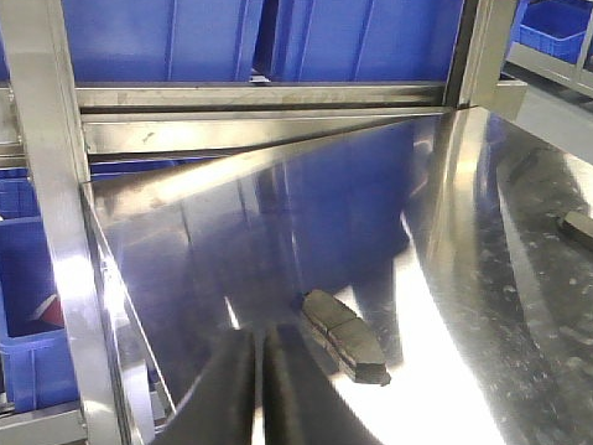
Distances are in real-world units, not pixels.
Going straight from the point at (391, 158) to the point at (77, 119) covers 39 cm.
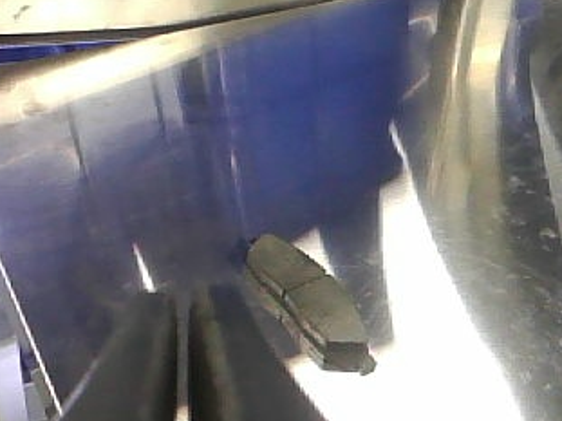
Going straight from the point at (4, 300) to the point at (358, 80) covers 36 cm.
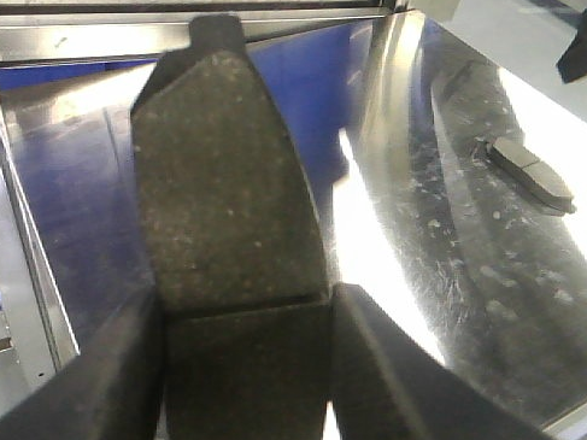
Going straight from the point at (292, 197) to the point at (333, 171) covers 49 cm.
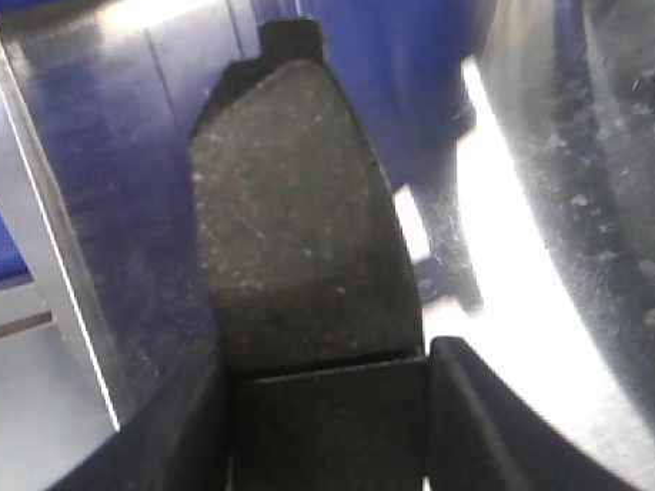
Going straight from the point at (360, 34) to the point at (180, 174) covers 20 cm.
